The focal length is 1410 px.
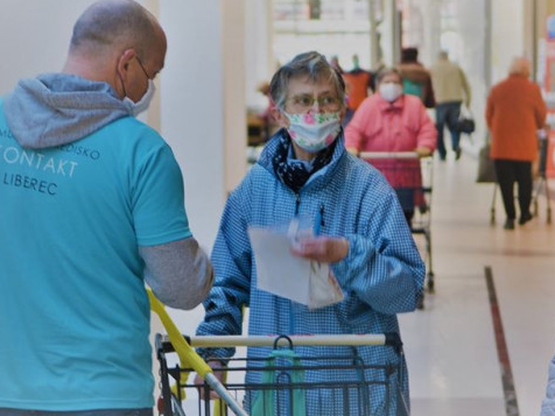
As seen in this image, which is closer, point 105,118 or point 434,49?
point 105,118

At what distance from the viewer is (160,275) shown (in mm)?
2714

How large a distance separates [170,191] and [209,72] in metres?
7.30

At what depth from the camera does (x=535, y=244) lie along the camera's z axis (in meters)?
14.1

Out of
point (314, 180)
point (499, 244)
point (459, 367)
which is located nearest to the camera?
point (314, 180)

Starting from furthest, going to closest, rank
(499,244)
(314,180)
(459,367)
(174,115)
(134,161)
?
(499,244), (174,115), (459,367), (314,180), (134,161)

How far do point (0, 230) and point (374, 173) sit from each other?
3.59 feet

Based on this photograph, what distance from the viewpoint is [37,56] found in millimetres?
5992

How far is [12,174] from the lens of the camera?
2.70 meters

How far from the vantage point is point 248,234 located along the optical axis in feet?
10.6

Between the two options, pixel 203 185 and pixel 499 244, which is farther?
pixel 499 244

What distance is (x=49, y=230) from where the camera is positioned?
2690 millimetres

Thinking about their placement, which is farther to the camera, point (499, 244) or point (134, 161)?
point (499, 244)

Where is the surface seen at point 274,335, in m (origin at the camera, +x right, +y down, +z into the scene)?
(-0.01, 0.31, 3.42)

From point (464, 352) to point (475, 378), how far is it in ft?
2.56

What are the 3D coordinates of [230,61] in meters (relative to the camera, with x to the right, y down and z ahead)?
(-0.50, -1.55, 14.95)

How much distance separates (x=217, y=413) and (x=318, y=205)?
58 cm

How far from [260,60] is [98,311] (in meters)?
28.5

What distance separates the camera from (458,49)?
3594 cm

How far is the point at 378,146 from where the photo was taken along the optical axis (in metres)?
10.8

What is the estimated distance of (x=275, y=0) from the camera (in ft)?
209

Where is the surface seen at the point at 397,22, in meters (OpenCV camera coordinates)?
(3.89, -6.04, 46.12)

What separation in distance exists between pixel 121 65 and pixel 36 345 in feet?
1.88
